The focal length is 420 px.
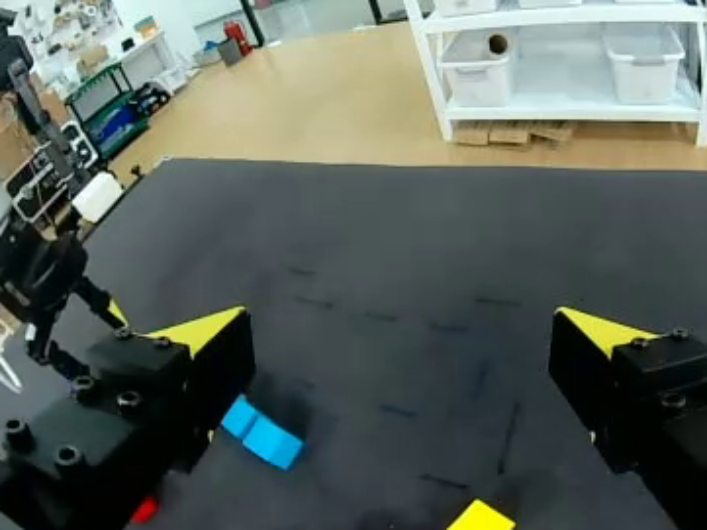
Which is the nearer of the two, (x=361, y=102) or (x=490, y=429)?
(x=490, y=429)

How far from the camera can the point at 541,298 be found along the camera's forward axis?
0.327 meters

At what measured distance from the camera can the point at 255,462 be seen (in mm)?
328

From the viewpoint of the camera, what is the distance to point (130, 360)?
0.254ft

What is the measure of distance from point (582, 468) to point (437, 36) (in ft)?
5.435

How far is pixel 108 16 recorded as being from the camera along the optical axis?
3445 mm

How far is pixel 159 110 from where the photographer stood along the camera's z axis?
3.940 meters

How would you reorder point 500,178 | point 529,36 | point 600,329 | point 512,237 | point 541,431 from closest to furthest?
point 600,329
point 541,431
point 512,237
point 500,178
point 529,36

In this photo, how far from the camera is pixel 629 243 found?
1.038 ft

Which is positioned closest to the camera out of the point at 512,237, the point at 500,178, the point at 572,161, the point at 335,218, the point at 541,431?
the point at 541,431

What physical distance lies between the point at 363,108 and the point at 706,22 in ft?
5.917

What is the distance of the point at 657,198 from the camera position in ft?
1.080

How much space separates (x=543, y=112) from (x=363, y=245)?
4.176 feet

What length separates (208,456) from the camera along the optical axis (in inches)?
13.61

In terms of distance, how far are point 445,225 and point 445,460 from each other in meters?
0.242

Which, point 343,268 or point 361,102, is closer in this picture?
point 343,268

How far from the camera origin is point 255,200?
1.962 ft

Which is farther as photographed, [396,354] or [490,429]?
[396,354]

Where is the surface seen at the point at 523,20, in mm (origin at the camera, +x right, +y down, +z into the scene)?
(564, -811, 1127)

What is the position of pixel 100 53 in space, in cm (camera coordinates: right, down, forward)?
(-295.8, -210.6, 357.7)

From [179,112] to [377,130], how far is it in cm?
248.6

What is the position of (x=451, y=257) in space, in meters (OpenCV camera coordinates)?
(0.095, -0.007, 0.397)

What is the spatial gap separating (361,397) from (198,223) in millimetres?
404
